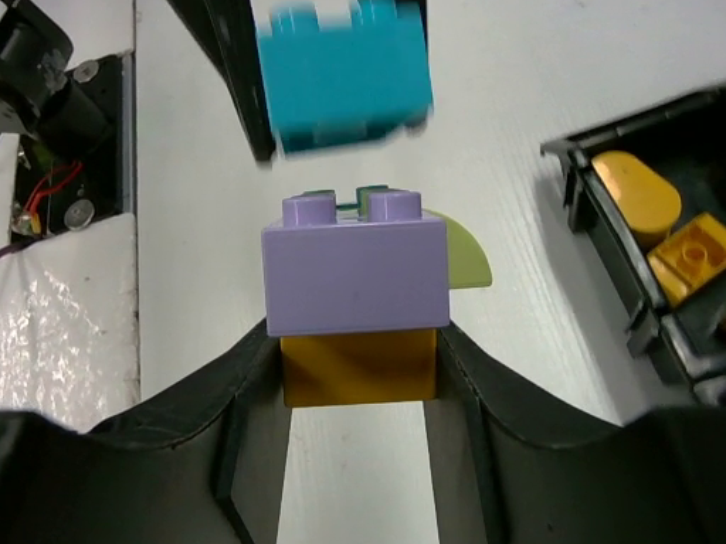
0.7 metres — is the spot at pixel (210,247) closer than that to the camera?
[1] Yes
[2] No
[1]
I want the one farther from the camera, the spot at pixel (169,166) or the spot at pixel (270,80).
[1] the spot at pixel (169,166)
[2] the spot at pixel (270,80)
[1]
Length of the straight line joining the spot at pixel (281,274) and the spot at pixel (280,247)?
0.005 metres
Find the distance between the spot at pixel (312,23) and the camera.
[1] 0.105 metres
[2] 0.244 metres
[3] 0.160 metres
[1]
How far does the camera sit from the spot at pixel (335,344)?
[1] 0.111 metres
[2] 0.051 metres
[1]
